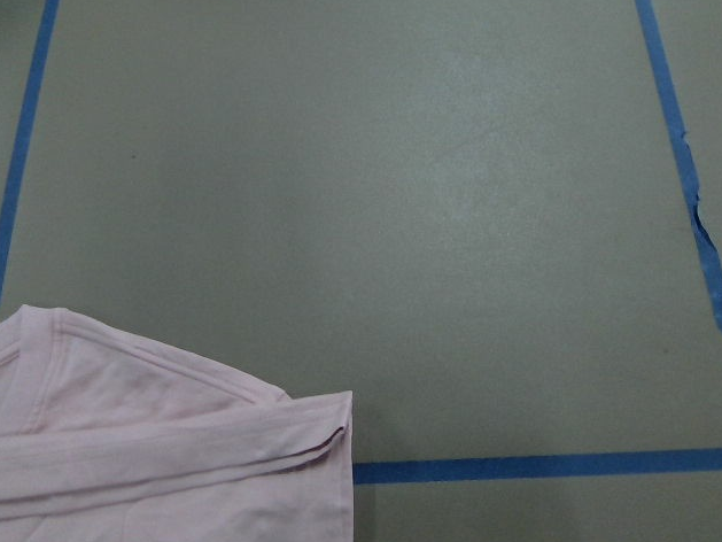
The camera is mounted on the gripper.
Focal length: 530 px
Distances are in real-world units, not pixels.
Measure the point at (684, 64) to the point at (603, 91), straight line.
5.4 cm
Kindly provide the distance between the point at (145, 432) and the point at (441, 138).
23.0 cm
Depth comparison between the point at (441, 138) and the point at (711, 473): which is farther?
the point at (441, 138)
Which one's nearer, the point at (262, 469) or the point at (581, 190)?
the point at (262, 469)
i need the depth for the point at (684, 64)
32.3 cm
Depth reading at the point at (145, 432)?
27.0 cm
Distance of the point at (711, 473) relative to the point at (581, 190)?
15.6 cm
